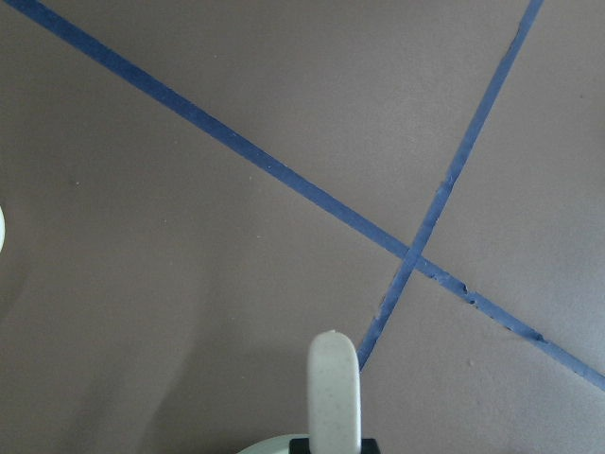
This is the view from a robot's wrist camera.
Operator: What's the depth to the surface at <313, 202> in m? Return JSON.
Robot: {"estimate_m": 0.275}
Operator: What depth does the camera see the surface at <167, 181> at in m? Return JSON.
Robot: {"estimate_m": 0.248}
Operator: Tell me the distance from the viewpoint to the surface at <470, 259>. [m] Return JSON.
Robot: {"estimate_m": 0.312}
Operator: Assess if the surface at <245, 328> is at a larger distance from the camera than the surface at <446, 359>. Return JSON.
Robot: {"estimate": false}
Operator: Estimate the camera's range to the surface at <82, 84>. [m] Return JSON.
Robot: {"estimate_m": 0.234}
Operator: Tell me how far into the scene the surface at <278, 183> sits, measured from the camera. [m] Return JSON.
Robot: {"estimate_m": 0.268}
